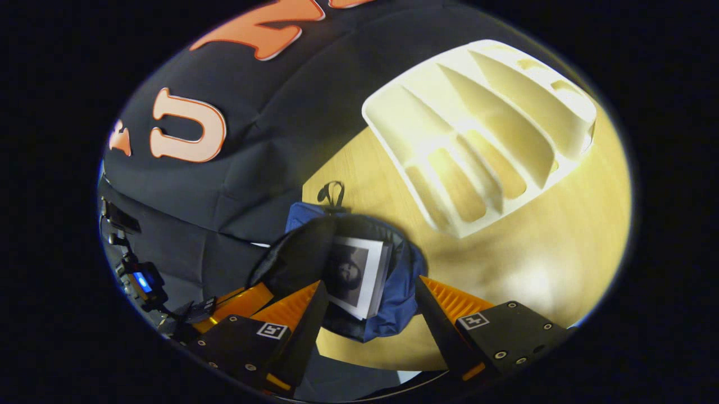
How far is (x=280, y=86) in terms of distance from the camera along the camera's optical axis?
29.8 centimetres

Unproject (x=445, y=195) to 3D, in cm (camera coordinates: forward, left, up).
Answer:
(31.5, -16.0, 2.3)

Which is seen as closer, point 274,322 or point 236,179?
point 274,322

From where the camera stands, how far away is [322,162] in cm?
65.0

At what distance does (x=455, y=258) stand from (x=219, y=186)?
0.77m

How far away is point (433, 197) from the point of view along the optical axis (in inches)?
12.59

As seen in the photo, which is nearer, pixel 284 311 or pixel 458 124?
pixel 284 311

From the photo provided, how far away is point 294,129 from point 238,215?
51.5cm

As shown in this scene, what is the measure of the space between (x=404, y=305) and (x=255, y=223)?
0.76 meters

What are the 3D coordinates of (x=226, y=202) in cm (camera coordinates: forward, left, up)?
(59.5, 56.1, 1.9)

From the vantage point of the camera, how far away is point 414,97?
0.25 meters

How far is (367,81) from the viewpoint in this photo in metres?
0.35

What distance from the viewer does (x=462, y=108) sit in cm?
26.7

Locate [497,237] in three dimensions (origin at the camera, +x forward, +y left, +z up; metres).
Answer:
(0.228, -0.224, -0.057)

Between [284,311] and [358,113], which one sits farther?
[358,113]

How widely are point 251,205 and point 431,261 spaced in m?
0.73

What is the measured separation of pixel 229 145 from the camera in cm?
40.3

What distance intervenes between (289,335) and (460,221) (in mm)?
309

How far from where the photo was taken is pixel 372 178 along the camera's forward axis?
0.48m

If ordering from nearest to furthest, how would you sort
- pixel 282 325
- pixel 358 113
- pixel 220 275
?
pixel 282 325
pixel 358 113
pixel 220 275

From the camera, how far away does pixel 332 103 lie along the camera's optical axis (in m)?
0.41

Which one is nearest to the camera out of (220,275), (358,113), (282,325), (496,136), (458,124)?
(282,325)

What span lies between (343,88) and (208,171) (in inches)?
21.21
